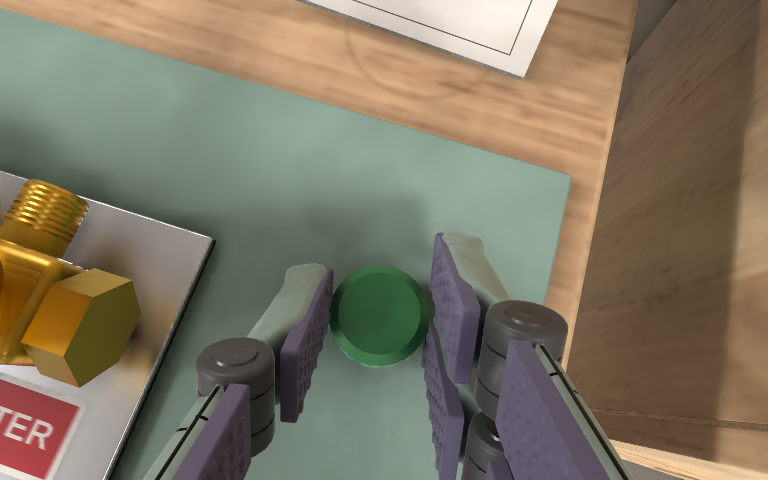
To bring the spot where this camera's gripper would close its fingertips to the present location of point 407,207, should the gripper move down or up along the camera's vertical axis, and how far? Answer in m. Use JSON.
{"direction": "up", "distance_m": 0.035}

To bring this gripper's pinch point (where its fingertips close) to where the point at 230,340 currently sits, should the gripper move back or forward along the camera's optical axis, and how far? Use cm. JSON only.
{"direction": "back", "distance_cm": 3.0}

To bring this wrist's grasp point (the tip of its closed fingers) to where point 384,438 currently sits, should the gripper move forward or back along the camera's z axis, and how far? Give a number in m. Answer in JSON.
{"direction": "forward", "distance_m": 0.028}

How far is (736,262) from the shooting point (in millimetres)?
256

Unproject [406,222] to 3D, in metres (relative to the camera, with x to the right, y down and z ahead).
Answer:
(0.008, -0.007, 0.178)

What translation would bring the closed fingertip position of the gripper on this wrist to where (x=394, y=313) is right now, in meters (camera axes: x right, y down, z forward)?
(0.005, -0.002, 0.012)

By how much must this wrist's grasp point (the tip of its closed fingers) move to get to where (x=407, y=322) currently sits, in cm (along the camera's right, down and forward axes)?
(0.8, 0.1, 1.1)

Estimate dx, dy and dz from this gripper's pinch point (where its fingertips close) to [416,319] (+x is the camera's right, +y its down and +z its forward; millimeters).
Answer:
(11, 0, 11)

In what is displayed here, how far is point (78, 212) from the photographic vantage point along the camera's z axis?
149 mm

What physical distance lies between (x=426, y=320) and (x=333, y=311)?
0.028 m

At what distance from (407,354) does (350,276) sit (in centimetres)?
2.9

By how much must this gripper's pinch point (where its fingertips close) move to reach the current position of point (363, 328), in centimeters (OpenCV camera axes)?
(-0.4, 0.3, 1.0)

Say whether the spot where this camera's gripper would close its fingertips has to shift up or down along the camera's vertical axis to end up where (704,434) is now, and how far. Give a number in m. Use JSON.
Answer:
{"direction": "down", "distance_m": 0.075}

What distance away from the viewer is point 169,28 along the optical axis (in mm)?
211

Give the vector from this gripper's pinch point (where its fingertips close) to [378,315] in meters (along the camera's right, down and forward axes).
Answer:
(0.000, -0.001, 0.011)

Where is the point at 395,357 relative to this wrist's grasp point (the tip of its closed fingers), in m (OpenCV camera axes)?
(0.005, 0.011, 0.010)

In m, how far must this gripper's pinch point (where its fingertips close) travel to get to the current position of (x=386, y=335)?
0.011

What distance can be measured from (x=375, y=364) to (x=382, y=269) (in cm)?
2.8

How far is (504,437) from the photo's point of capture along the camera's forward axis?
82 millimetres

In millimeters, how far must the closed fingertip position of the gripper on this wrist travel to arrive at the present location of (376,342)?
11
